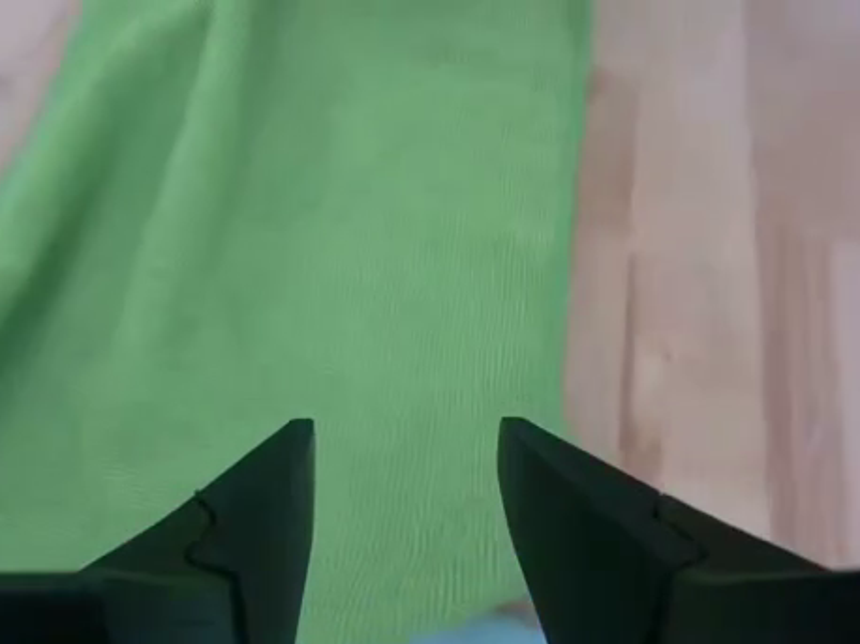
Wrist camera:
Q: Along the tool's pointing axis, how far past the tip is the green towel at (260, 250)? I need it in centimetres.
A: 13.8 centimetres forward.
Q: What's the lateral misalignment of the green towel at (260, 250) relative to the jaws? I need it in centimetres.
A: Estimate: 4.7 centimetres left.
